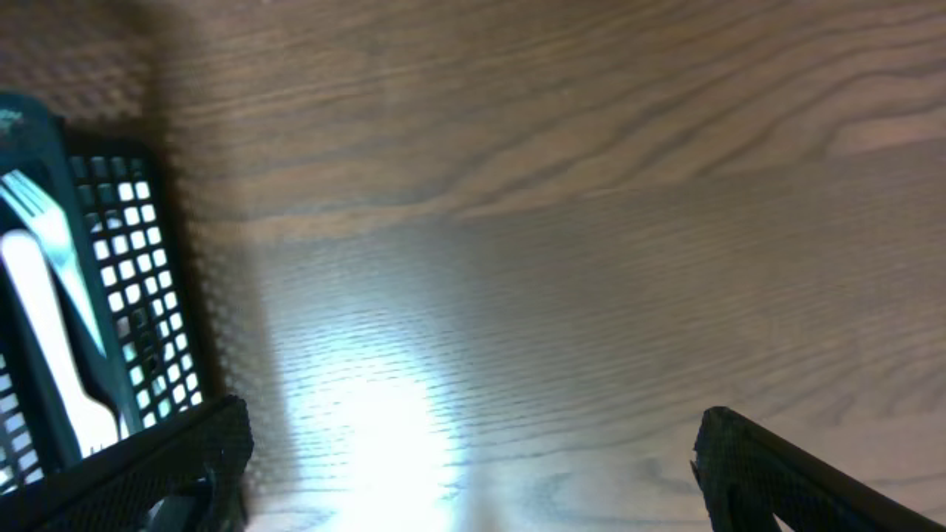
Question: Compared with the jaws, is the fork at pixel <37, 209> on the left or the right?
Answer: Should be left.

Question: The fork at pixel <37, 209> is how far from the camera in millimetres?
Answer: 265 mm.

